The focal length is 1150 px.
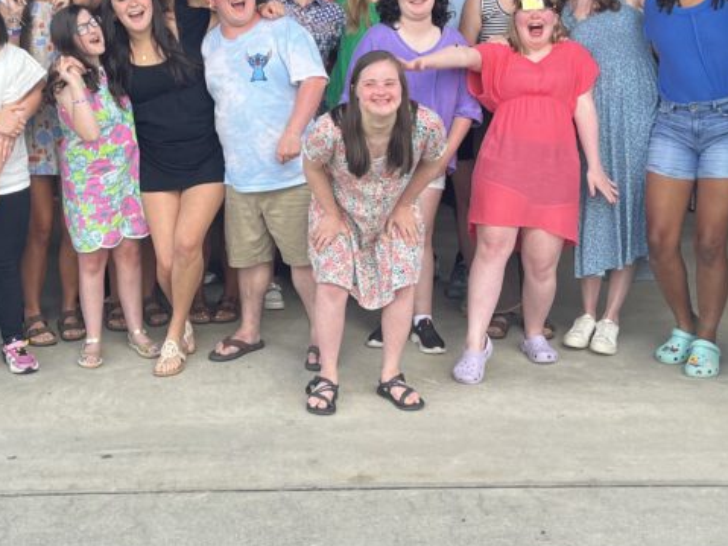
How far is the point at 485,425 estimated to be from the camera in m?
3.58

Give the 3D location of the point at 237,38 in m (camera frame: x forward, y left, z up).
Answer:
(3.82, 0.43, 0.79)

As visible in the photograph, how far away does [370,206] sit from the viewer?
362 cm

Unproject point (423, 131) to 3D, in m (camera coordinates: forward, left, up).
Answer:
(3.59, -0.18, 0.44)

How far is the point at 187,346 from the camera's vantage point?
4156 millimetres

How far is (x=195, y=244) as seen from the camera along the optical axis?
3.96 meters

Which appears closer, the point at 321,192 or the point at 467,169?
the point at 321,192

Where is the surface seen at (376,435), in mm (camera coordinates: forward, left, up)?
(3473, -31, -475)

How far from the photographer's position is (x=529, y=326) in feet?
13.9

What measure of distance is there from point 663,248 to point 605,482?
116 centimetres

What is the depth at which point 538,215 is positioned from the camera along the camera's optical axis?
3952 mm

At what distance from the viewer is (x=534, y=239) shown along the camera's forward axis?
4021mm

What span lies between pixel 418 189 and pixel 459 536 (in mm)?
1204

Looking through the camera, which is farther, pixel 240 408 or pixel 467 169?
pixel 467 169

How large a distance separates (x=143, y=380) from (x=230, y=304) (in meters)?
0.82

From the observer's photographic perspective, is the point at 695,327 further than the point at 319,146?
Yes

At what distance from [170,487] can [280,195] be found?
1175mm

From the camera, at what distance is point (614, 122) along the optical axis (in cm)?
414

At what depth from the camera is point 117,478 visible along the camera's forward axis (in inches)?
124

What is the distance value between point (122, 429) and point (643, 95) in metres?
2.13

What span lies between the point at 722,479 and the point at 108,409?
71.7 inches
